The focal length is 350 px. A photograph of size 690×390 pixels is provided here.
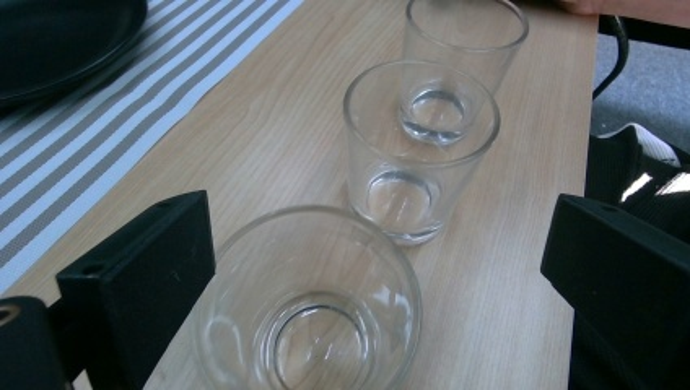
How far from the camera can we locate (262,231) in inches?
8.68

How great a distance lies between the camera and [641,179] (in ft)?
0.952

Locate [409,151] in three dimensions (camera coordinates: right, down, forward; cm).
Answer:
(4.4, -3.0, 24.4)

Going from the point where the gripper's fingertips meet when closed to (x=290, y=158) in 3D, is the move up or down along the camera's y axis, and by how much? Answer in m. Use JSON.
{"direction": "up", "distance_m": 0.034}

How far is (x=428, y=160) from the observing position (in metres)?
0.241

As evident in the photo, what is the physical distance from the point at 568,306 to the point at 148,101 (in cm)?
33.5

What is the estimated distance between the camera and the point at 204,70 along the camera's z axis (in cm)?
31.4

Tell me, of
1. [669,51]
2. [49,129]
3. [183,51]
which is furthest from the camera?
[669,51]

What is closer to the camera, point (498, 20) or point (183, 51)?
point (498, 20)

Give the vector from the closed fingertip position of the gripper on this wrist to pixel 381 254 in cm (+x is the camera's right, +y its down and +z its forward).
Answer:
(1.2, 2.8, 10.1)

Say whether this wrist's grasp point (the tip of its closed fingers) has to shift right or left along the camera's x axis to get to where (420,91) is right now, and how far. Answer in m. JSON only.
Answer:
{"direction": "right", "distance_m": 0.033}

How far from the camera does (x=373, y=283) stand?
20.3 centimetres

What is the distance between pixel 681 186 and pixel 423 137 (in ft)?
0.747

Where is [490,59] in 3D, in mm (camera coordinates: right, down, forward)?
(83, -77, 200)

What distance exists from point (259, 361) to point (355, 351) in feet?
0.162

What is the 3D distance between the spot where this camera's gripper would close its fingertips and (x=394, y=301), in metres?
0.101

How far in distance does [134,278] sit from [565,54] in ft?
1.314

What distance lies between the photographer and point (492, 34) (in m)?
0.243

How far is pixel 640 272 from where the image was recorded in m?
0.066

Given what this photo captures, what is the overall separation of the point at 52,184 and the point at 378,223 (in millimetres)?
226

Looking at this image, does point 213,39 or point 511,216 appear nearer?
point 511,216

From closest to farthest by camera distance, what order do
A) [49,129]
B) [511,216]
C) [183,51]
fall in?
[511,216] < [49,129] < [183,51]

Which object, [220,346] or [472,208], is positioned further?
[472,208]

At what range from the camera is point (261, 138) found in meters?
0.269

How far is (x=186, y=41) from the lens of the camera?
1.111 feet

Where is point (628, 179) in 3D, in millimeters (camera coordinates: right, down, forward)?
(236, -13, 291)
